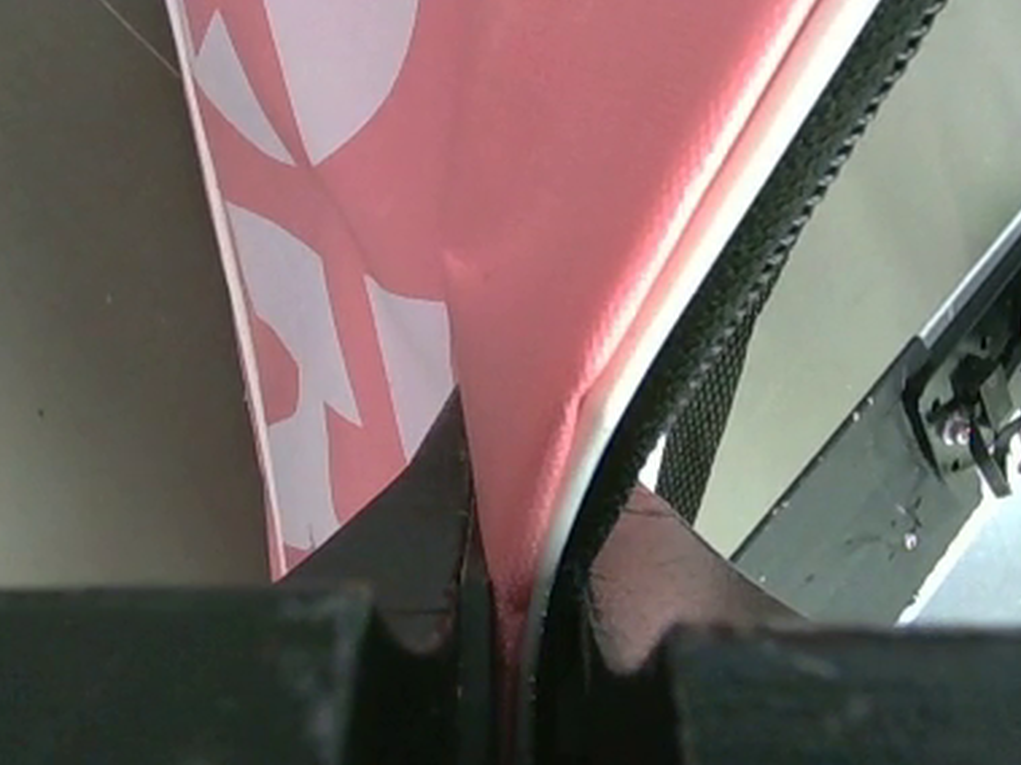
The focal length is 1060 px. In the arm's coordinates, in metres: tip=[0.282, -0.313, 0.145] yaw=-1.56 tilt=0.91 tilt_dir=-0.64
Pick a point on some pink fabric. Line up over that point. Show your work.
Pink fabric: at (569, 49)
Where the gripper would land: (259, 299)
Error right in the picture ≈ -0.027 m (measured parallel to the ground, though from here the point appears right of the landing spot)
Error up in the picture ≈ 0.049 m
Picture right, in the arm's axes = (cos(yaw), sin(yaw)) = (cos(-1.56), sin(-1.56)) = (0.011, -1.000)
Picture up, in the arm's axes = (-sin(yaw), cos(yaw)) = (1.000, 0.011)
Move = error right × picture right + error up × picture up = -0.027 × (0.011, -1.000) + 0.049 × (1.000, 0.011) = (0.049, 0.028) m
New position = tip + move = (0.282, -0.313) + (0.049, 0.028) = (0.331, -0.285) m
Distance to move = √(0.049² + 0.028²) = 0.056 m
Already lined up (within 0.02 m)? 0.056 ≥ 0.02, so no
